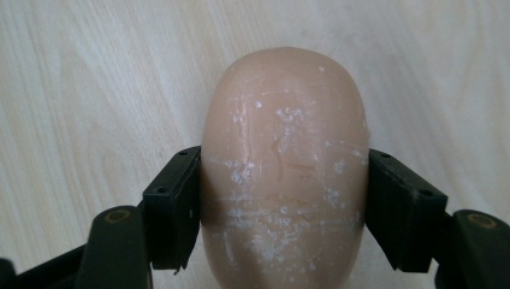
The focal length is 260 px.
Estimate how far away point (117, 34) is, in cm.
12.2
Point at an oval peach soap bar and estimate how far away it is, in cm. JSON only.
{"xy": [284, 170], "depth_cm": 7.0}
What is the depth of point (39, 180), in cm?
12.2
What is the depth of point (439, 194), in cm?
6.3
